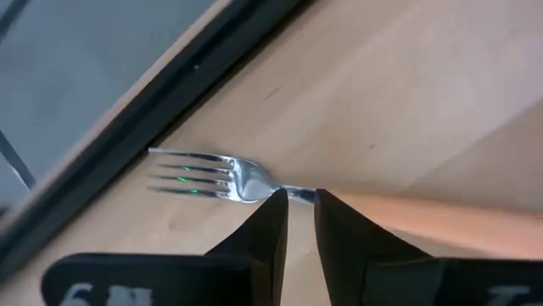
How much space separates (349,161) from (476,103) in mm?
60

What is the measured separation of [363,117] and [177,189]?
103 millimetres

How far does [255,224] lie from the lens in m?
0.074

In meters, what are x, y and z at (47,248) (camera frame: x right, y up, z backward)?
(-0.144, -0.059, -0.173)

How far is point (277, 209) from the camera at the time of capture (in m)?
0.085

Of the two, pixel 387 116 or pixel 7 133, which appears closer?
pixel 387 116

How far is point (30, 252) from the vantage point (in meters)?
0.167

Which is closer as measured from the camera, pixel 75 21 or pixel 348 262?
pixel 348 262

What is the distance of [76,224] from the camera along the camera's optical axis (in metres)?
0.166

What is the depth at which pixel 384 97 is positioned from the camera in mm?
125

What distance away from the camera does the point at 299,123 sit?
0.133 metres

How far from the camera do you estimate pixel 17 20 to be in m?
0.162

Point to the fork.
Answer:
[252,180]

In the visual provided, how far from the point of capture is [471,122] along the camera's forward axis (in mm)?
119

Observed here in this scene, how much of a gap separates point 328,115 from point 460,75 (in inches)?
2.32

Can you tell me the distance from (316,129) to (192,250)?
0.094 metres

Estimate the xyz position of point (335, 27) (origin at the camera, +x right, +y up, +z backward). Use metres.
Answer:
(0.029, 0.059, -0.127)

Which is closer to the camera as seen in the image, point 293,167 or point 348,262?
point 348,262
